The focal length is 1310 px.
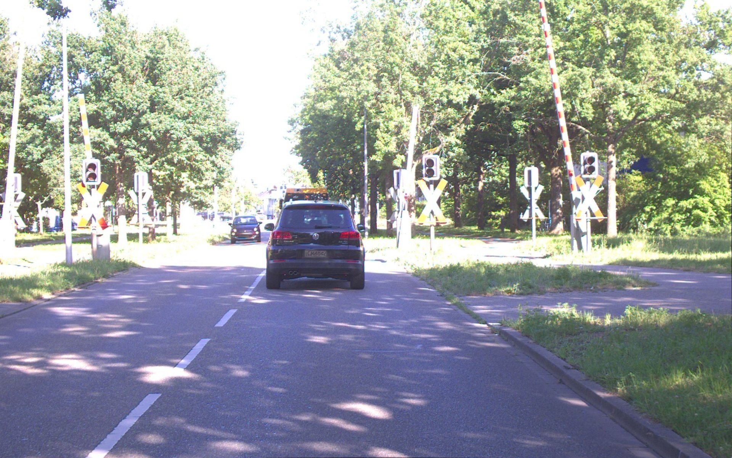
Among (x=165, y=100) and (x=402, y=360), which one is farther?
(x=165, y=100)

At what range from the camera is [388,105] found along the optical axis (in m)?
58.8

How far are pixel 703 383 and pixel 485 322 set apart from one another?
25.8 feet

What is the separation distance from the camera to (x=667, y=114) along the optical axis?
166ft

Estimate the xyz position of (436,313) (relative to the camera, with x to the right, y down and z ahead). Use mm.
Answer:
(1058, 1285, 18869)

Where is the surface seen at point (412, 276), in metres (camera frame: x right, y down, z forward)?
(1.06, 1.12, 28.21)

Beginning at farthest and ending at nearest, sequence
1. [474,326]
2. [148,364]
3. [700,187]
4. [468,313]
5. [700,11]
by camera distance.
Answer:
[700,187]
[700,11]
[468,313]
[474,326]
[148,364]

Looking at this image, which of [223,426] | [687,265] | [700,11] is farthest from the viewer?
[700,11]

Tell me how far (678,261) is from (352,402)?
2057 centimetres

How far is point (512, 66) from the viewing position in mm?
56018

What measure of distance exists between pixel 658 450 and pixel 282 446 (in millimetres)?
2437

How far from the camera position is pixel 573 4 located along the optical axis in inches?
2327

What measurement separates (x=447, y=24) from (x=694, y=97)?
10075 millimetres

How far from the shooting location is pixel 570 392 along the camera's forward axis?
1108 cm

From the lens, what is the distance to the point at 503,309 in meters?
19.5

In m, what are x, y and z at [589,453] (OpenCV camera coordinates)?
(1.43, 1.44, 8.29)

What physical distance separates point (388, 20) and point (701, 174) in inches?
575

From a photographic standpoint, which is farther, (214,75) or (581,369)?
(214,75)

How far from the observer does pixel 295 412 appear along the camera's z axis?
986 cm

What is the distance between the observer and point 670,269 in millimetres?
28250

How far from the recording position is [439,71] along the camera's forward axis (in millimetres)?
59287

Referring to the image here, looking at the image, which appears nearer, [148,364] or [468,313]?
[148,364]

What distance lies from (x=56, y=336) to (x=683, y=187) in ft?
140
